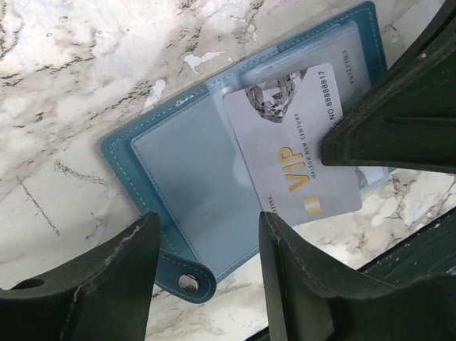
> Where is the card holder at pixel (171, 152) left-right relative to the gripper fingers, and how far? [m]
left by 0.020
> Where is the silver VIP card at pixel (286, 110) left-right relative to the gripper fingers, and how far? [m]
right by 0.038
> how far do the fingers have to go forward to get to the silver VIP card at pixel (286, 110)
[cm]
5.6
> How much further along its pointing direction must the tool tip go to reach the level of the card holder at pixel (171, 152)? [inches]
1.4
